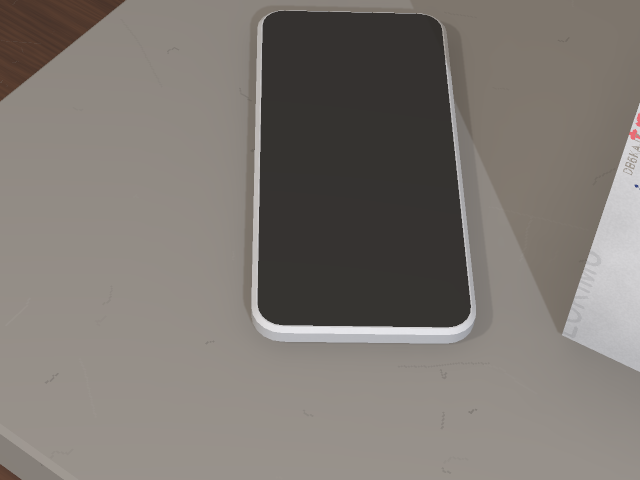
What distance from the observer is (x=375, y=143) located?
0.475 metres

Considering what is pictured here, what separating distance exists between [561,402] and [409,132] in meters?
0.117

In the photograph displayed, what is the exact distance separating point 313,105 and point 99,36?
0.308 feet

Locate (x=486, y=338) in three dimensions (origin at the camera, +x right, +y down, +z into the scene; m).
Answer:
(0.055, 0.033, 0.435)

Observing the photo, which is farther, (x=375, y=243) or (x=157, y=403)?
(x=375, y=243)

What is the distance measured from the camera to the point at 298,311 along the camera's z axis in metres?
0.428

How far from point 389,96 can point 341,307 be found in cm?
9.9

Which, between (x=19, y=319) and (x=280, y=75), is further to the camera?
(x=280, y=75)

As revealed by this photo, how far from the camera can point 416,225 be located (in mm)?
453

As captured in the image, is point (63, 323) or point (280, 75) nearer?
point (63, 323)

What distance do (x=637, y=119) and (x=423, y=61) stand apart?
0.161m

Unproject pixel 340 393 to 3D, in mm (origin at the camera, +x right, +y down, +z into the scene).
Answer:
(7, 49, 419)

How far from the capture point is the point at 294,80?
0.493 meters

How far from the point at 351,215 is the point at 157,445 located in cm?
10.6

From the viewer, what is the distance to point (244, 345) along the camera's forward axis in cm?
42.9

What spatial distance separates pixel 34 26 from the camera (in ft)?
4.933

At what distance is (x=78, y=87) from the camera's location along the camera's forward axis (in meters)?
0.498

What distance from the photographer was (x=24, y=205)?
0.461 meters

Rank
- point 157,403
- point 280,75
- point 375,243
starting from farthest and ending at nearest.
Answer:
point 280,75 → point 375,243 → point 157,403

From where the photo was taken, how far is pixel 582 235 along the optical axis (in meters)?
0.464

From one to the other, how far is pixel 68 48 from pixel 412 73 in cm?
13.4

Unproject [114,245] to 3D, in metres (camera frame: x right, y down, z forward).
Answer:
(-0.071, 0.002, 0.452)

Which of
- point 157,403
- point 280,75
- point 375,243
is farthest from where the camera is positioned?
point 280,75
